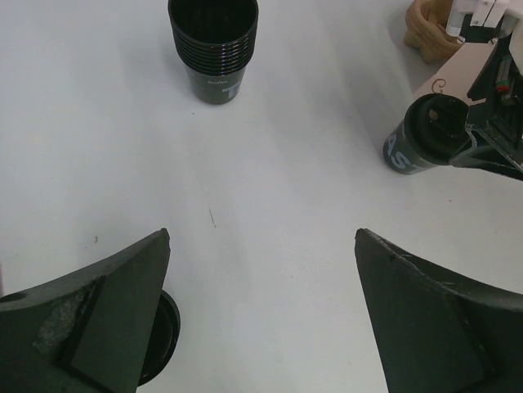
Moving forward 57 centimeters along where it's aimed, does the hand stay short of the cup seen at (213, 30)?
no
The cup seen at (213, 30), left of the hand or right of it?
left
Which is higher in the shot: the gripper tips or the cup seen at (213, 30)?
the cup seen at (213, 30)
